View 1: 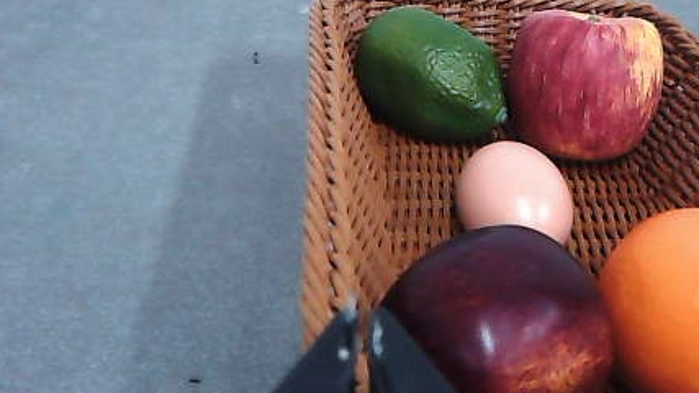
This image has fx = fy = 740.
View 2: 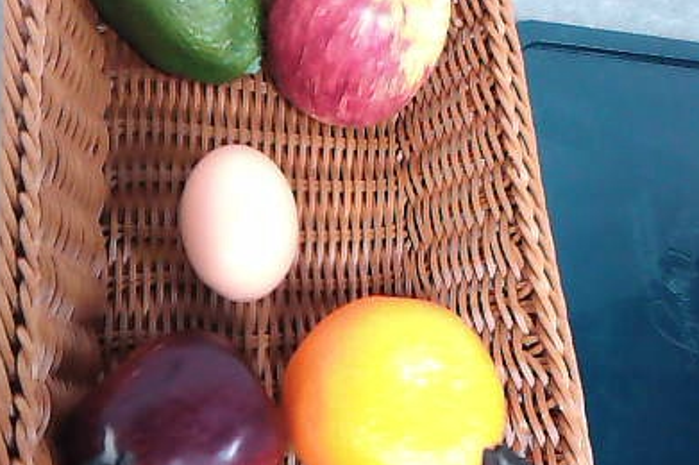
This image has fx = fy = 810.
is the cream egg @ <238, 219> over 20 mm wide yes
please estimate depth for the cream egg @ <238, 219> 291 mm
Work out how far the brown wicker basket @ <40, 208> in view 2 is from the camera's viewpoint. 257 mm
